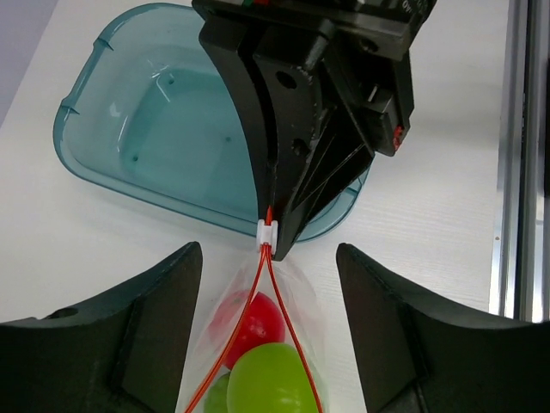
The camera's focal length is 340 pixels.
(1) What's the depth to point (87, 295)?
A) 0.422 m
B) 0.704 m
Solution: A
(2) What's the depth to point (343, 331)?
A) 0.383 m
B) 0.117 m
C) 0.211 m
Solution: A
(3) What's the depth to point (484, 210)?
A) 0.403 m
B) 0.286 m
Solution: A
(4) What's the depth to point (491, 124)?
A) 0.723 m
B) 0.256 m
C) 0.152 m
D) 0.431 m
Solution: D
